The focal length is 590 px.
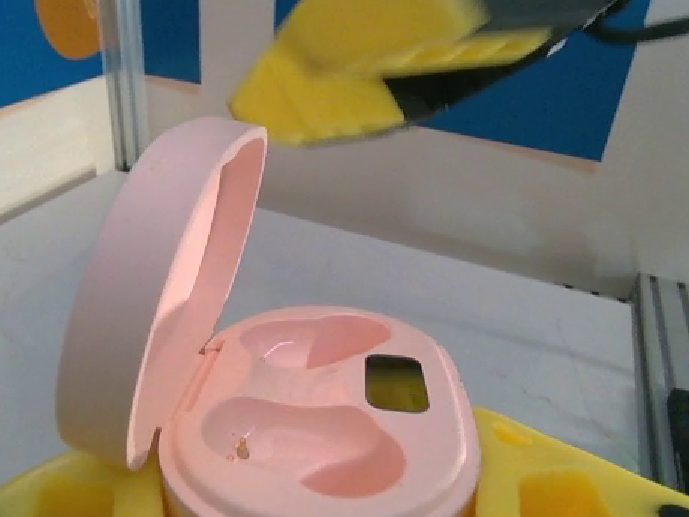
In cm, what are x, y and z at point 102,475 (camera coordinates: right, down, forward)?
(-2.9, 2.6, 6.9)

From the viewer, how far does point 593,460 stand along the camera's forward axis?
2.95 inches

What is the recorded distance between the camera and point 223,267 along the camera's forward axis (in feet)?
0.357

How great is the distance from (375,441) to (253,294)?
21.58 inches

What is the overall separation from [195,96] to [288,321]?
79.2cm

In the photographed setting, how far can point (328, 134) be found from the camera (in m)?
0.198

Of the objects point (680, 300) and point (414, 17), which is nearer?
point (414, 17)

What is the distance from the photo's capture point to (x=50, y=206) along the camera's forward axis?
0.734 meters

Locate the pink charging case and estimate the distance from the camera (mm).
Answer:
(321, 447), 72 mm

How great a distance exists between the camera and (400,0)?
0.122 m

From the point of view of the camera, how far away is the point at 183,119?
85.0cm

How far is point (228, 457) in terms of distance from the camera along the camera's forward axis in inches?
2.76

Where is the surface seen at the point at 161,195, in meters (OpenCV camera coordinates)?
(-0.021, -0.007, 0.065)

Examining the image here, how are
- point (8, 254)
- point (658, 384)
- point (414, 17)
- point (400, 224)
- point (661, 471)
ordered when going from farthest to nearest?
point (400, 224)
point (8, 254)
point (658, 384)
point (661, 471)
point (414, 17)

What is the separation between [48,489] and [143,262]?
0.098ft

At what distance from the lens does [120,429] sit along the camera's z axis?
6.3 cm

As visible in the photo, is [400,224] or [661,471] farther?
[400,224]
